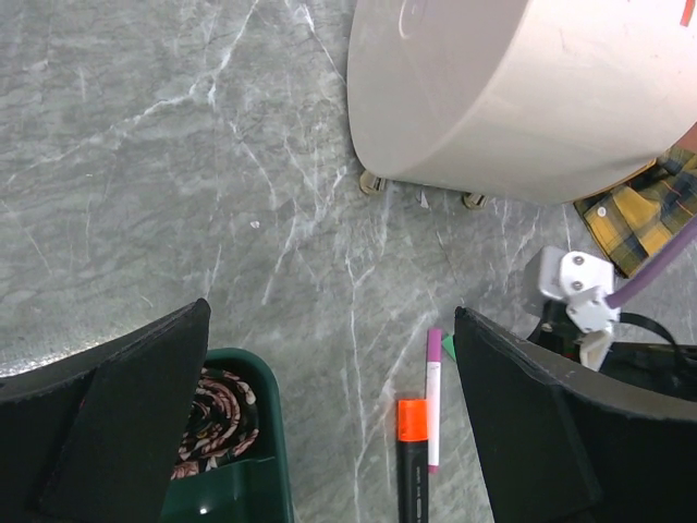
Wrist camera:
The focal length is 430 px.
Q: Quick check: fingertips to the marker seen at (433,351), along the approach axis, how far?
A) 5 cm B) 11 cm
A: B) 11 cm
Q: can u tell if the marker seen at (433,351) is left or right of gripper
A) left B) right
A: B) right
